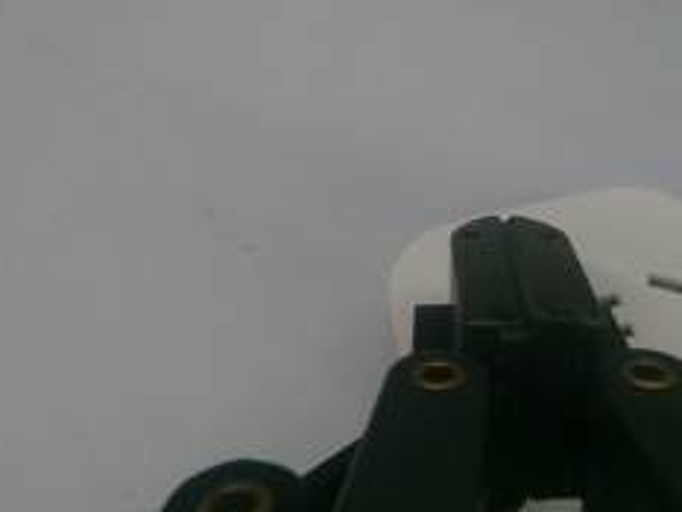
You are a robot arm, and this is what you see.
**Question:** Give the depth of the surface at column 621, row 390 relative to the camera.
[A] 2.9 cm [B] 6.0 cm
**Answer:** [B] 6.0 cm

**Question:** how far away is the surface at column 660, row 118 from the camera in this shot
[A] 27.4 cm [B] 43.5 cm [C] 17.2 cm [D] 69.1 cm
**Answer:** [C] 17.2 cm

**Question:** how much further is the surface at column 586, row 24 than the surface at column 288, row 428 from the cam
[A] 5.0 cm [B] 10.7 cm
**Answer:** [A] 5.0 cm

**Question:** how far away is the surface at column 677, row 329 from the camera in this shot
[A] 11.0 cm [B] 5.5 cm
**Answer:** [A] 11.0 cm

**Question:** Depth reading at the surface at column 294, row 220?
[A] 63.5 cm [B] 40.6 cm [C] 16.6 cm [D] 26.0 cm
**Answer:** [C] 16.6 cm

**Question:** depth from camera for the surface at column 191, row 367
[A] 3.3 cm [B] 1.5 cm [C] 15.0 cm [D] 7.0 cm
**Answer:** [C] 15.0 cm

